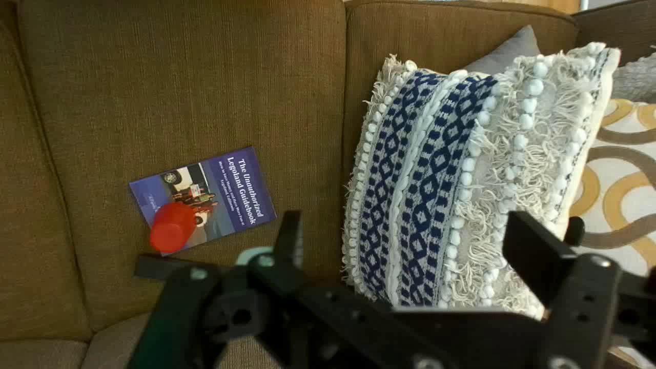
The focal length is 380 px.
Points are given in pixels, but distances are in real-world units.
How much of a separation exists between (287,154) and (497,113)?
0.410m

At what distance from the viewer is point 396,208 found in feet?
1.949

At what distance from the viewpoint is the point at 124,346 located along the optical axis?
694 millimetres

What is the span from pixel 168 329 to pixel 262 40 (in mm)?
670

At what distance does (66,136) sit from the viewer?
64.3cm

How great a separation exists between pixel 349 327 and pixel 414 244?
491 millimetres

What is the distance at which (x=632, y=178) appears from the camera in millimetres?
525

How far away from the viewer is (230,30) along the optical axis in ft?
2.179

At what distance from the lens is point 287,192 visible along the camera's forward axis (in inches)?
30.14

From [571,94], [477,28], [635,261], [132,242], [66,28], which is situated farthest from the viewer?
[477,28]

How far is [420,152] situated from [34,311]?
29.43 inches

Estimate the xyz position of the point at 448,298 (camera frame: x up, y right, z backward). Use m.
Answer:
(-0.146, 0.152, -0.488)

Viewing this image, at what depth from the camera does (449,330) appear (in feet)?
0.291

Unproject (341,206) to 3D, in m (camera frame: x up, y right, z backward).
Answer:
(-0.043, 0.023, -0.809)

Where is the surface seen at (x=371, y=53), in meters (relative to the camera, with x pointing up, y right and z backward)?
(0.263, 0.080, -0.741)

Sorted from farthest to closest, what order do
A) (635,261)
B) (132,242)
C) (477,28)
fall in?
(477,28) → (132,242) → (635,261)

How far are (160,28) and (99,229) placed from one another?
37.7cm

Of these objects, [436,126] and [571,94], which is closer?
[571,94]

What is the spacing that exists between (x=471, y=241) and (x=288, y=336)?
41.4 cm

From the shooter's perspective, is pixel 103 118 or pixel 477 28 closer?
pixel 103 118

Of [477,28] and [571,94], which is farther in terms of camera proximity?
[477,28]

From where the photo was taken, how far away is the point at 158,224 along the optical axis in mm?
640

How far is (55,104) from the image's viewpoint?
0.627 meters
